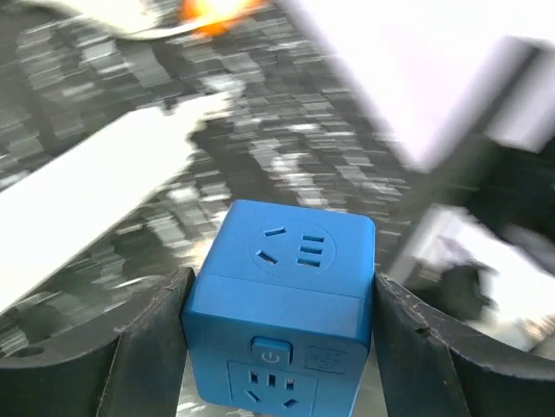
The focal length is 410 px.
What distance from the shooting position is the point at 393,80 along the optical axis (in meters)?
0.753

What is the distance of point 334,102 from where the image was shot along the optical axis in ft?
2.384

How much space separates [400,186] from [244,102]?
330 mm

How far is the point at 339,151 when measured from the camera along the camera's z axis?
0.689 m

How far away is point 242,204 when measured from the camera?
0.155 metres

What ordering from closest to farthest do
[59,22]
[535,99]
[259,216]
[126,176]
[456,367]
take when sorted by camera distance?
[456,367]
[259,216]
[535,99]
[126,176]
[59,22]

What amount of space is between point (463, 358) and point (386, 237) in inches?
24.49

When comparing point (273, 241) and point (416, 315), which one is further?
point (273, 241)

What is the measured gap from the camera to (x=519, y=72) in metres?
0.211

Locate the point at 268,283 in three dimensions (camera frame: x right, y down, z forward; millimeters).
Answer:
(-3, 23, 126)

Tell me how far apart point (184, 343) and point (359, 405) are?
47.1cm

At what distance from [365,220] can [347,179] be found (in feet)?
1.750

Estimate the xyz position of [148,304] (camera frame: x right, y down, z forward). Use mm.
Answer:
(-33, 25, 104)

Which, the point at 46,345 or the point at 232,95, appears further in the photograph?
the point at 232,95

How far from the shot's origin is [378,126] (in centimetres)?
77.8

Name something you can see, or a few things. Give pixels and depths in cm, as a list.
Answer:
- blue cube adapter (282, 307): 11.9 cm
- white power strip (69, 213): 39.9 cm

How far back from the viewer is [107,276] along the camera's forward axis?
417mm

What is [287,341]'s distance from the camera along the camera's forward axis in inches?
4.65
